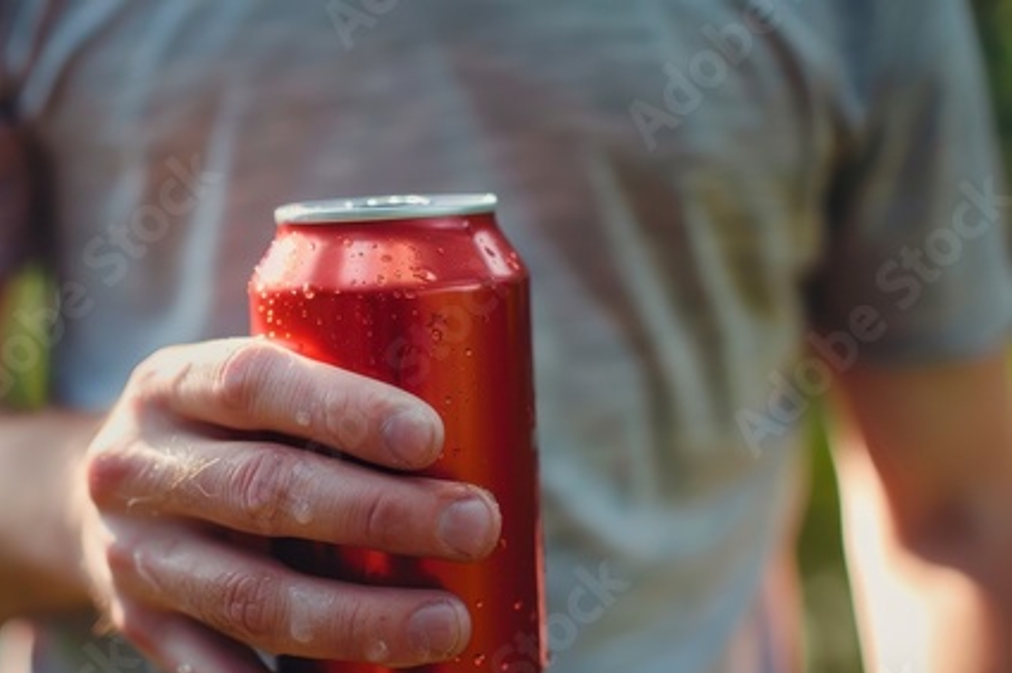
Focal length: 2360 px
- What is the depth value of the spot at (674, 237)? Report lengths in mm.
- Approx. 682 millimeters.
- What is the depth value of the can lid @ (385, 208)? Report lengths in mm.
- Approx. 543 millimeters.
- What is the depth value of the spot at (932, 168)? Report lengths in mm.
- Approx. 707 millimeters.
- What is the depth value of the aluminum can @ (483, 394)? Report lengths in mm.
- Approx. 540 millimeters.
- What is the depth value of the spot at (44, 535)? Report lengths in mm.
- Approx. 646 millimeters.
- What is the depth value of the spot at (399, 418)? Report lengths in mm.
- Approx. 508 millimeters.
